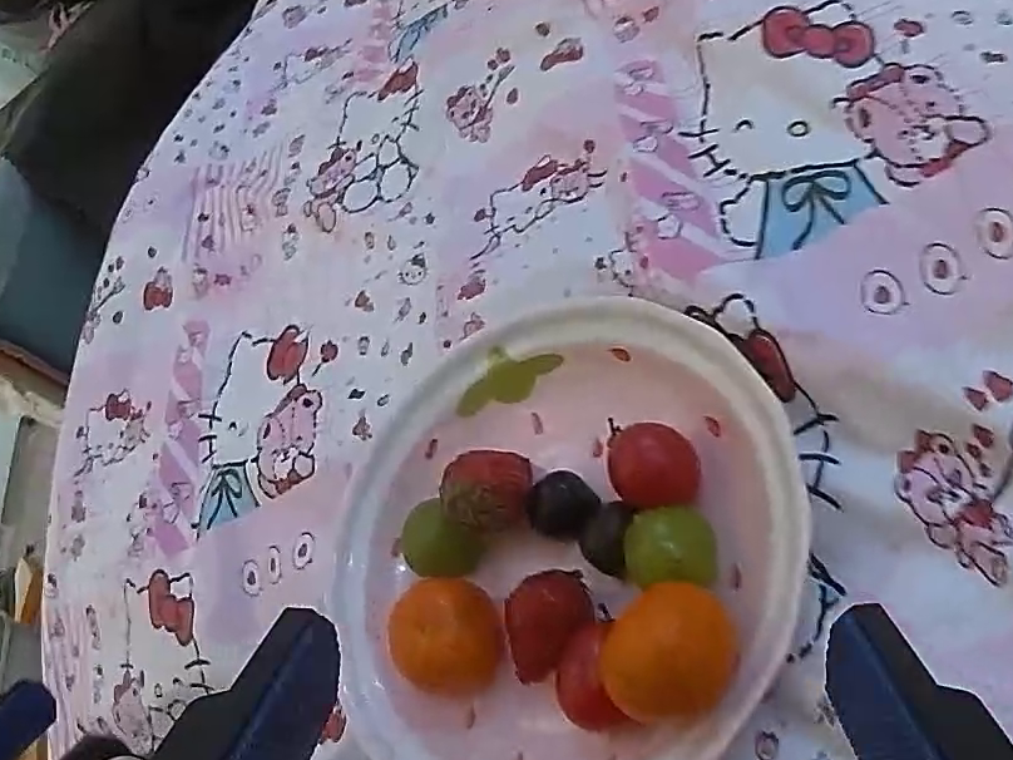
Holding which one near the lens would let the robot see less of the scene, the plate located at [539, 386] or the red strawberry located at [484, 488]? the plate
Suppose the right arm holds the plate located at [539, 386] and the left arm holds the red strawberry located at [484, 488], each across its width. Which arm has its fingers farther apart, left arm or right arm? right arm
